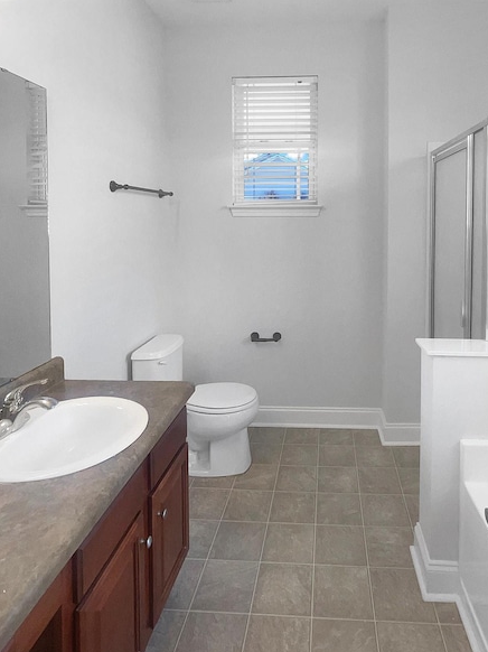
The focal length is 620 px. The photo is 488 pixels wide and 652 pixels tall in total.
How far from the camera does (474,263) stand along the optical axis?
8.78 ft

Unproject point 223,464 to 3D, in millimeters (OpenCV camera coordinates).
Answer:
(-115, 750, 3393)

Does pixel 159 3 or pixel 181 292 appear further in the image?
pixel 181 292

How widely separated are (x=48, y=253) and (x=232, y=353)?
6.82 ft

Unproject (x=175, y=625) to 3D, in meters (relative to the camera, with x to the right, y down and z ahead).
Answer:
(-0.24, 1.02, 2.15)

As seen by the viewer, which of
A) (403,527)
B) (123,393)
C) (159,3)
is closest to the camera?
(123,393)

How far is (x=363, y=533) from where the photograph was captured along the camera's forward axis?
2.77 metres

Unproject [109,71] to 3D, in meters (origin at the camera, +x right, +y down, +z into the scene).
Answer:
(-0.63, -1.20, 2.84)

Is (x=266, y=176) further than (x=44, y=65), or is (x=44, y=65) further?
(x=266, y=176)

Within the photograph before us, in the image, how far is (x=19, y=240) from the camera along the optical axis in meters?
1.99

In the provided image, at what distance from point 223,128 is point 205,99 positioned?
217 millimetres

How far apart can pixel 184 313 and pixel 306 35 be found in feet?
6.32

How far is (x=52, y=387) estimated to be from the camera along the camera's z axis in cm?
215

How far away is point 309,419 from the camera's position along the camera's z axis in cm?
415

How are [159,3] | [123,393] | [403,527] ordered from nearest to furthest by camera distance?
1. [123,393]
2. [403,527]
3. [159,3]

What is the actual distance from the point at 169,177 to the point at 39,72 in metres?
1.86

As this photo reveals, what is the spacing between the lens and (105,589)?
145cm

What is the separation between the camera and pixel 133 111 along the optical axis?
3239 mm

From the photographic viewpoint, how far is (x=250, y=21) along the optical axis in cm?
375

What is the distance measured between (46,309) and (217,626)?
125 centimetres

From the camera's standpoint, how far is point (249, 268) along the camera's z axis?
404cm

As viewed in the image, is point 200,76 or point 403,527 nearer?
point 403,527

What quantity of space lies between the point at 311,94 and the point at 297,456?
2.25 meters
